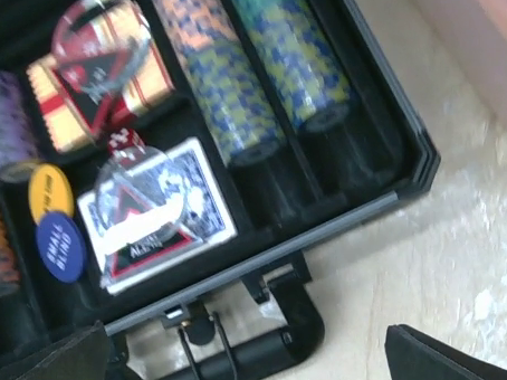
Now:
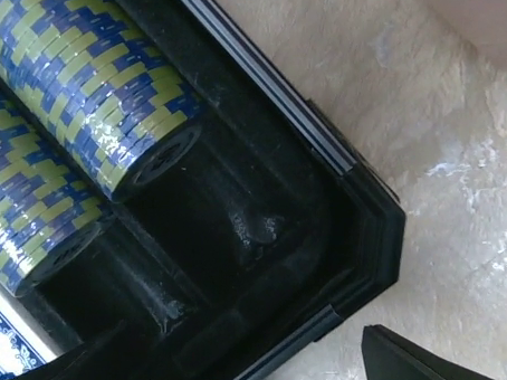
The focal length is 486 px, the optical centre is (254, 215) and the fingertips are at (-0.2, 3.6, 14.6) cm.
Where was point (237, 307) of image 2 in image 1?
[343, 193]
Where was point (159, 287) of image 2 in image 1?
[288, 195]
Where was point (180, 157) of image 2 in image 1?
[330, 124]
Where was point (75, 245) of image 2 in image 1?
[263, 149]
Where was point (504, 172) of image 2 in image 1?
[496, 184]
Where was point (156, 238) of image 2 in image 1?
[307, 158]
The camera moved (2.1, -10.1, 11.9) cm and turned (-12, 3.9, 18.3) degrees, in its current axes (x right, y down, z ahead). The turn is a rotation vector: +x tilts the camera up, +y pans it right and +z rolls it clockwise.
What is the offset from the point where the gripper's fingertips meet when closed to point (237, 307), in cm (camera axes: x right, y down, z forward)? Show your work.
Match in image 1: (343, 193)
Lens distortion: small
Corrected for the turn = (343, 193) rotated by (12, -3.9, -18.3) degrees = (284, 68)
Disparity in y = 68 - 307 = -239 px
Pixels from centre = 68 - 215 = -147 px
Depth = (focal length × move down - pixels from centre × move ahead) / disparity = (486 × (-10.1) - (-147) × 11.9) / (-239) = (-4908.6 - (-1749.3)) / (-239) = -3159.3 / (-239) = 13.2 cm
Right of the camera = (x - centre x) × depth / focal length = (237 - 254) × 13.2 / 486 = -0.5 cm
Down from the camera = (y - centre y) × depth / focal length = (307 - 215) × 13.2 / 486 = 2.5 cm
Offset = (right, down, depth) - fingertips = (-0.5, 2.5, 13.2) - (-0.2, 3.6, 14.6) = (-0.3, -1.1, -1.4) cm
Between the fingers? maybe
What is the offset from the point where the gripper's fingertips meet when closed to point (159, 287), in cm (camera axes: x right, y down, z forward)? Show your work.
Match in image 1: (288, 195)
Lens distortion: small
Corrected for the turn = (288, 195) rotated by (12, -3.9, -18.3) degrees = (231, 88)
Disparity in y = 88 - 287 = -199 px
Pixels from centre = 88 - 215 = -127 px
Depth = (focal length × move down - pixels from centre × move ahead) / disparity = (486 × (-10.1) - (-127) × 11.9) / (-199) = (-4908.6 - (-1511.3)) / (-199) = -3397.3 / (-199) = 17.1 cm
Right of the camera = (x - centre x) × depth / focal length = (159 - 254) × 17.1 / 486 = -3.3 cm
Down from the camera = (y - centre y) × depth / focal length = (287 - 215) × 17.1 / 486 = 2.5 cm
Offset = (right, down, depth) - fingertips = (-3.3, 2.5, 17.1) - (-0.2, 3.6, 14.6) = (-3.1, -1.1, 2.5) cm
Between the fingers? no
